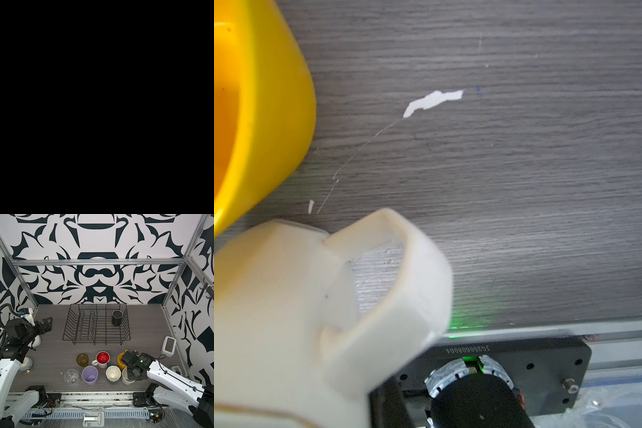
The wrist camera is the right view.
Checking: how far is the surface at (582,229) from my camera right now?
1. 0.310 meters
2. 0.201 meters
2
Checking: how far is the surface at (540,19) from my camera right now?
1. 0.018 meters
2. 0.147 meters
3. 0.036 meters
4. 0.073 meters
2
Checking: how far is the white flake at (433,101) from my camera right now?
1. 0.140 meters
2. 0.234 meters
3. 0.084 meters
1
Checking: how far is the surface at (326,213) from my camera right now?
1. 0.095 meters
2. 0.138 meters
2
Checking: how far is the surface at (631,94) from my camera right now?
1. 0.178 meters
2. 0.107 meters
1
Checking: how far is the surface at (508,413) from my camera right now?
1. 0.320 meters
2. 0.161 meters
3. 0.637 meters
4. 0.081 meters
2
